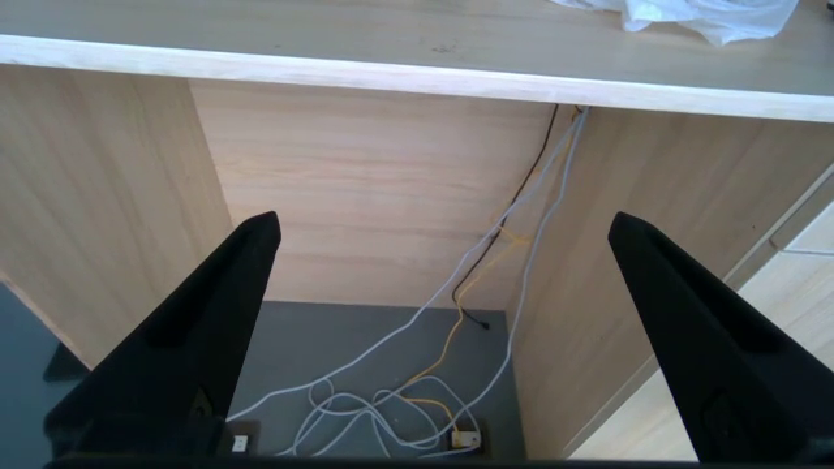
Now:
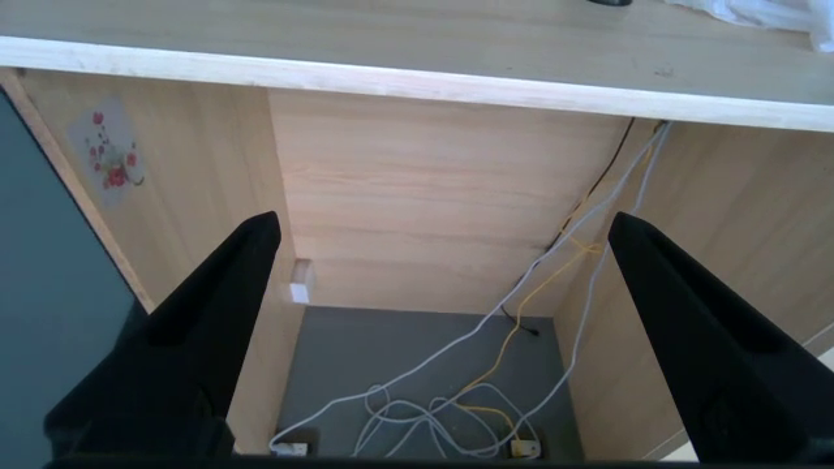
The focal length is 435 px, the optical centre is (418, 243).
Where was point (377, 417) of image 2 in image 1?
[319, 410]
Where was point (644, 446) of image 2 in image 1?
[564, 435]
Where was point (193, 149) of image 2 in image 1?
[76, 137]
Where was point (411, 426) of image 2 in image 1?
[352, 418]
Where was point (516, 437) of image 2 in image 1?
[455, 428]
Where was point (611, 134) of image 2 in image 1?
[538, 124]
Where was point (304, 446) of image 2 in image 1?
[244, 438]
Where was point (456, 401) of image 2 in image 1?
[400, 394]
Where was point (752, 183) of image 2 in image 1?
[646, 169]
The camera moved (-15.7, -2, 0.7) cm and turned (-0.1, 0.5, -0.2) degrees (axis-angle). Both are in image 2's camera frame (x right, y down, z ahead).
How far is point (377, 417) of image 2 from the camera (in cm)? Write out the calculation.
Match in image 1: (319, 410)
Lens distortion: small
With the camera's turn undone = (319, 410) rotated by (0.1, -0.5, 0.2) degrees = (314, 409)
Disparity in x = 314 - 377 = -63 px
Pixels from centre = 314 - 418 = -104 px
Depth = (focal length · move right - pixels from centre · move ahead) / disparity = (435 · (-15.7) - (-104) · 0.7) / (-63) = (-6829.5 - (-72.8)) / (-63) = -6756.7 / (-63) = 107.2 cm
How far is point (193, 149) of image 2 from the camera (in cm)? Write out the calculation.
Match in image 1: (76, 137)
Lens distortion: small
With the camera's turn undone = (76, 137) rotated by (0.1, -0.5, 0.2) degrees = (70, 134)
Disparity in x = 70 - 193 = -123 px
Pixels from centre = 70 - 418 = -348 px
Depth = (focal length · move right - pixels from centre · move ahead) / disparity = (435 · (-15.7) - (-348) · 0.7) / (-123) = (-6829.5 - (-243.6)) / (-123) = -6585.9 / (-123) = 53.5 cm
